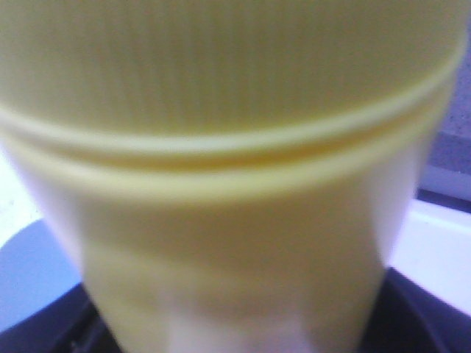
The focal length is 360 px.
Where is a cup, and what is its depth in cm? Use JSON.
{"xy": [219, 156], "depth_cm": 6.1}
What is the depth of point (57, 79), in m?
0.061
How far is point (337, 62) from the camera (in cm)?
6.3
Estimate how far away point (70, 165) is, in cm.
10.3
